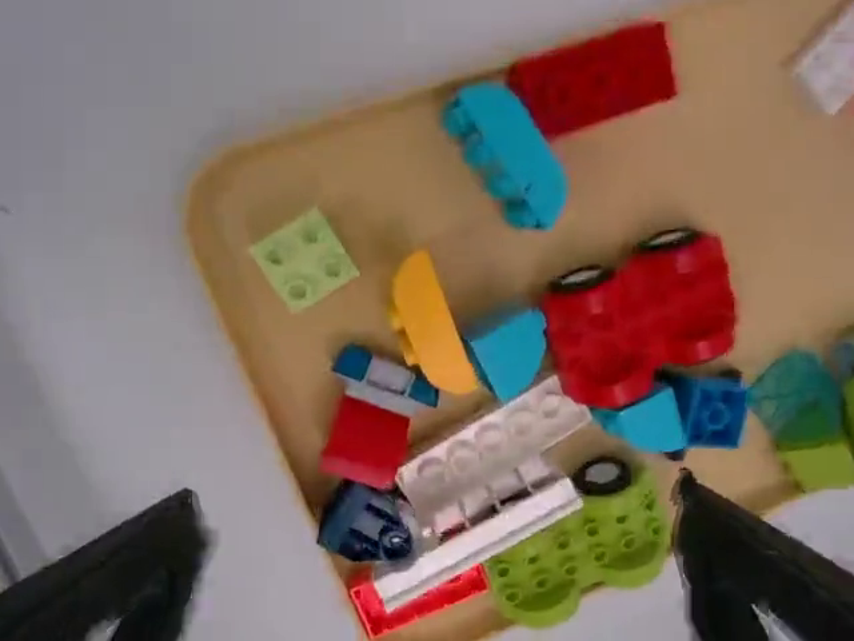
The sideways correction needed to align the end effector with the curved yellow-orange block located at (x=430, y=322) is 0.4 centimetres to the left.
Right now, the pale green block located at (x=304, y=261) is 14.2 centimetres from the gripper tips.
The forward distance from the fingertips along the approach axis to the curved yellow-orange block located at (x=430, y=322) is 12.1 centimetres.
